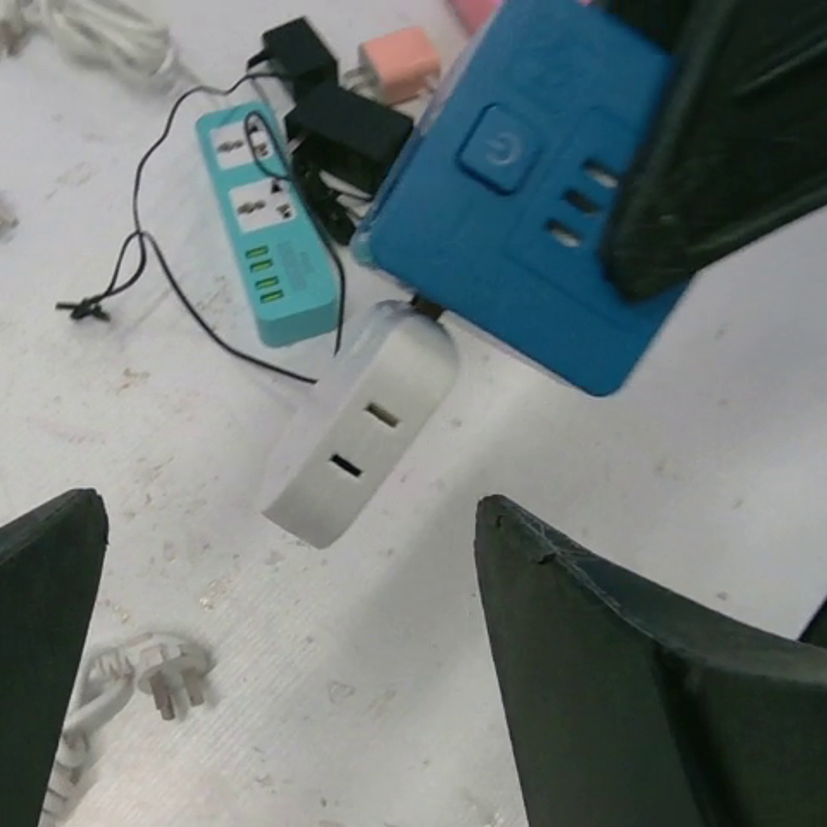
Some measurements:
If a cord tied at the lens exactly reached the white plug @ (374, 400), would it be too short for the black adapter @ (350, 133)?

Yes

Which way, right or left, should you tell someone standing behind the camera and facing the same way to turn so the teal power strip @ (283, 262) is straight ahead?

Left

